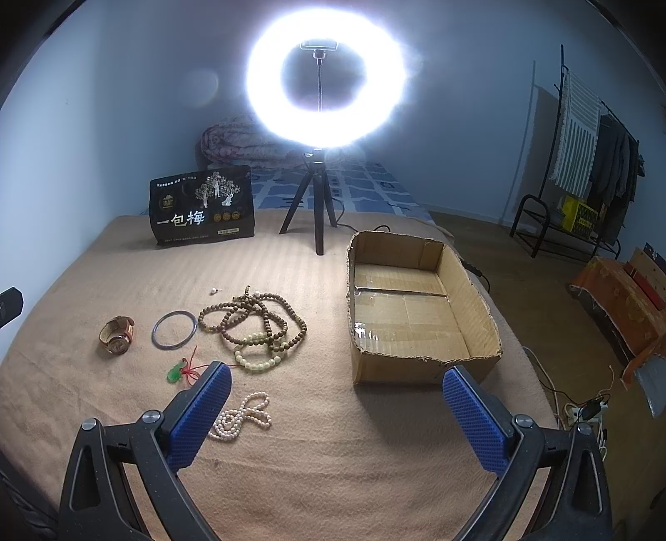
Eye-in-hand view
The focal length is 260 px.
> how far apart the watch at pixel (117, 335) and the point at pixel (215, 290)
A rough figure will do. Don't use digits.
Eighteen centimetres
> Which is closer: point (346, 448), the point at pixel (215, 290)?
Point (346, 448)
> Who is nearer to the camera, the watch at pixel (117, 335) or point (504, 157)?
The watch at pixel (117, 335)
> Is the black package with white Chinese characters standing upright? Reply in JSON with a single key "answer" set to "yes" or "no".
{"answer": "yes"}
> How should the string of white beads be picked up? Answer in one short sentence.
Grip it gently and lift it slowly so the string doesn't snap or snag.
> Need depth of the empty cardboard box at pixel (420, 307) from the camera. A rough figure will do. Don't use digits.
Thirty-seven centimetres
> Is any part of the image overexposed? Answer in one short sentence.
Yes, the glowing ring light is blown out to pure white.
